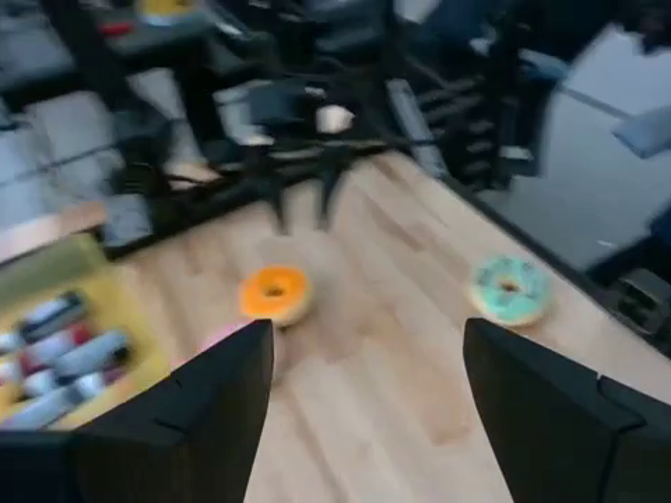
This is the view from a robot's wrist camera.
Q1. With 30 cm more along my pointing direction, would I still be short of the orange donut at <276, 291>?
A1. yes

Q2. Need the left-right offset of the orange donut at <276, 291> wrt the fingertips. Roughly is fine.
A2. left: 7 cm

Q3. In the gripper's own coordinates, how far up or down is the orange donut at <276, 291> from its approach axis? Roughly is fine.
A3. down: 15 cm

